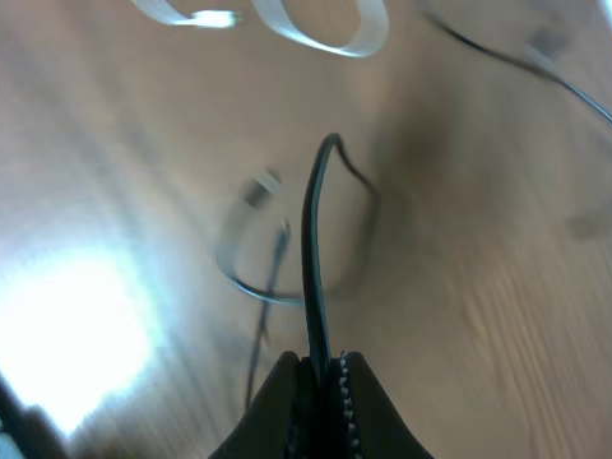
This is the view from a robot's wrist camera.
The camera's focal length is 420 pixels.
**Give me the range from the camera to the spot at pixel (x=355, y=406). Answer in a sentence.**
The spot at pixel (x=355, y=406) is at a depth of 6.9 centimetres.

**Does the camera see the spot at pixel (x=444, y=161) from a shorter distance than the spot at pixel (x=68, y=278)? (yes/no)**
no

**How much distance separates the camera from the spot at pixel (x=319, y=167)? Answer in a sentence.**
The spot at pixel (x=319, y=167) has a depth from the camera of 39.8 centimetres.

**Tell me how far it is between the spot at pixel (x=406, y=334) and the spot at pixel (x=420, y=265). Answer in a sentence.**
The straight-line distance between the spot at pixel (x=406, y=334) and the spot at pixel (x=420, y=265) is 7.1 centimetres.

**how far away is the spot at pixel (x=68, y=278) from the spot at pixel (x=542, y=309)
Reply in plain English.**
Straight-line distance, the spot at pixel (x=542, y=309) to the spot at pixel (x=68, y=278): 47.4 centimetres.

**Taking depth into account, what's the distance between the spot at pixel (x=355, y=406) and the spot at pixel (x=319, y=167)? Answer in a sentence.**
The distance of the spot at pixel (x=355, y=406) from the spot at pixel (x=319, y=167) is about 34.1 centimetres.

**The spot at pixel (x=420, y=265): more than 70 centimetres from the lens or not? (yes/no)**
no

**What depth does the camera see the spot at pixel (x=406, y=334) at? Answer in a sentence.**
The z-distance from the camera to the spot at pixel (x=406, y=334) is 41.4 centimetres.

